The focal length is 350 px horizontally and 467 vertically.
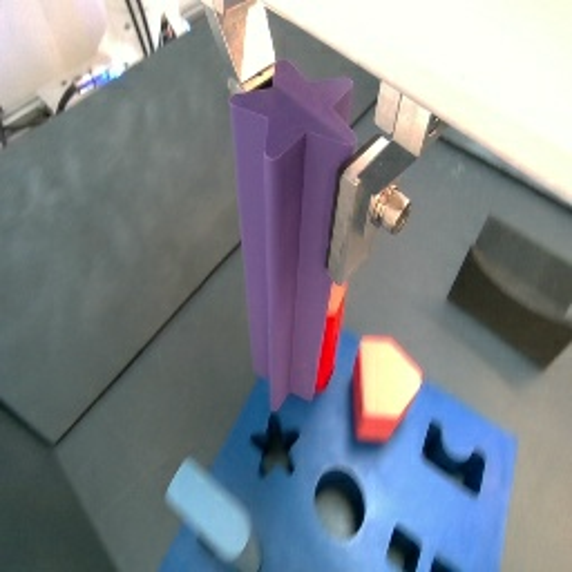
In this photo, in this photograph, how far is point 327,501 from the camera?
33.5 centimetres

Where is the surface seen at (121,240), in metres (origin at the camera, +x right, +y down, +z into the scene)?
(-0.182, -0.042, 0.403)

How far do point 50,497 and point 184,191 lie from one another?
0.282 metres

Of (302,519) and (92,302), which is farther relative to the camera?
(92,302)

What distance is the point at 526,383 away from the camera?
39.2 centimetres

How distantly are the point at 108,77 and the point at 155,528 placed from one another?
0.542 metres

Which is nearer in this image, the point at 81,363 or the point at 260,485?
the point at 260,485

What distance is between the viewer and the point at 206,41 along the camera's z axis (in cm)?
45.8

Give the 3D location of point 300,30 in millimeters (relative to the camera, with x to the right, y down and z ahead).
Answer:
(33, -302, 542)

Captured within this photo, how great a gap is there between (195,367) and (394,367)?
228mm

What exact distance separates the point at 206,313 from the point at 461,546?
319 millimetres

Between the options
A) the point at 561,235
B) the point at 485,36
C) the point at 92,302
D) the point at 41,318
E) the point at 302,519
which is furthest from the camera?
the point at 561,235

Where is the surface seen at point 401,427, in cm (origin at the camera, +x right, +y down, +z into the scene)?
(11.3, 9.7, 32.2)

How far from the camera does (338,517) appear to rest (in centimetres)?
32.8

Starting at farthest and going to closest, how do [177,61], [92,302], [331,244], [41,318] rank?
[177,61] > [92,302] > [41,318] > [331,244]

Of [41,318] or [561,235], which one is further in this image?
[561,235]

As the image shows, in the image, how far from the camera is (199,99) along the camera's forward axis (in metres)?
0.454

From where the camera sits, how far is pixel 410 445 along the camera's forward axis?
31.4 centimetres

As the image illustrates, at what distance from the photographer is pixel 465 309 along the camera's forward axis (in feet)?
1.423

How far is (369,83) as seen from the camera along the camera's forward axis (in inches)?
24.77

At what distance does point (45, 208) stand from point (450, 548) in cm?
44.6

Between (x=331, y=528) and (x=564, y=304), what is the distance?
353 millimetres

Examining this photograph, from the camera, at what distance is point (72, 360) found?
37.6 centimetres
